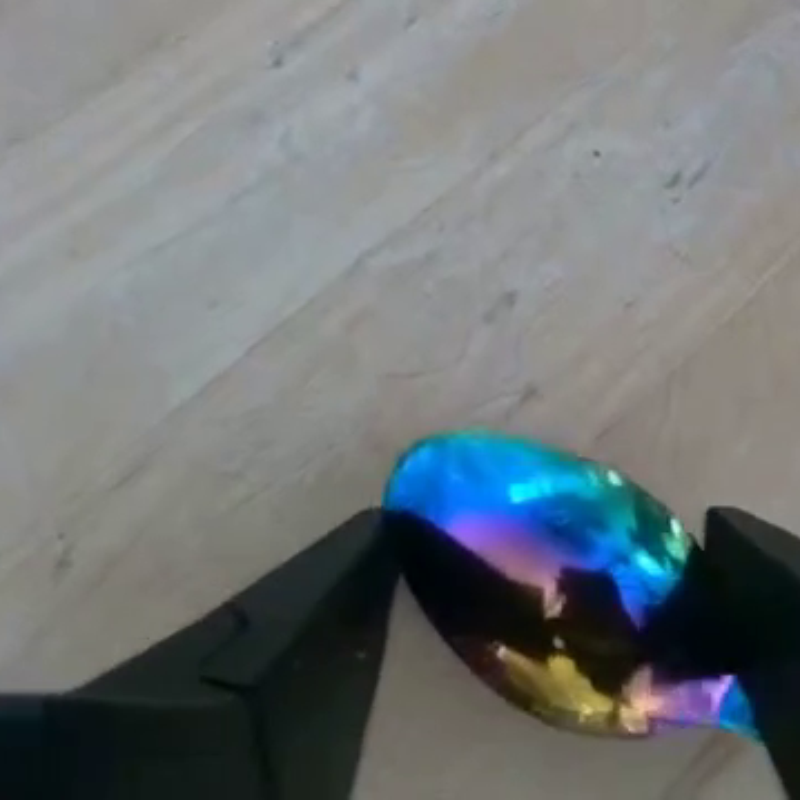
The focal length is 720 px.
* **distance from fingertips to the iridescent spoon at pixel <564, 582>:** 2.2 cm
